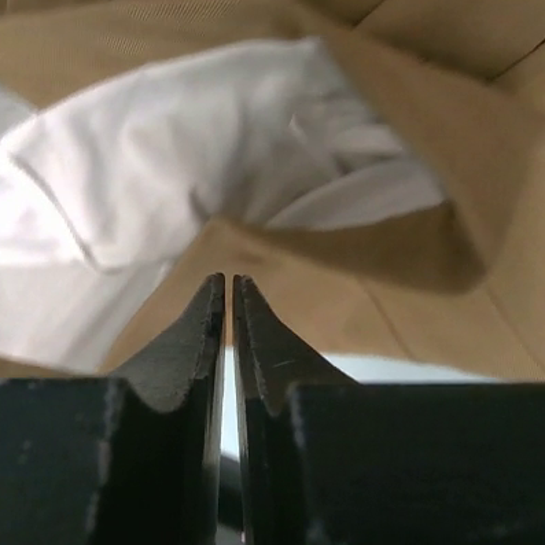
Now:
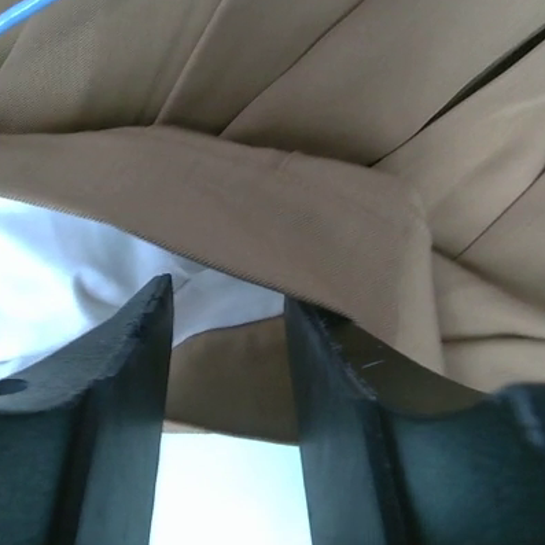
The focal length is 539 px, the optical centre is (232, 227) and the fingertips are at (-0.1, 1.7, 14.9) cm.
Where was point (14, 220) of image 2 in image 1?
[138, 132]
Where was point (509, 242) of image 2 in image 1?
out of view
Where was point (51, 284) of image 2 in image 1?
[167, 196]
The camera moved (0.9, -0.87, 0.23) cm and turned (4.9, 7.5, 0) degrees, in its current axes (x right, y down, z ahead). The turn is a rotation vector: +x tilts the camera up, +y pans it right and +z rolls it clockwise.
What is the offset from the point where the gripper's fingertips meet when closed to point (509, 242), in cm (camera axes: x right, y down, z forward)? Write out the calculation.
In image 1: out of view, so can't triangulate
Depth by eye: about 18.5 cm
Right of the camera = (x - centre x) * depth / focal length = (509 - 232) * 18.5 / 539 = 9.5 cm
Down from the camera = (y - centre y) * depth / focal length = (242 - 227) * 18.5 / 539 = 0.5 cm
Offset = (right, down, depth) - fingertips = (9.5, 0.5, 18.5) - (-0.1, 1.7, 14.9) = (9.6, -1.2, 3.6) cm
Between the fingers? no
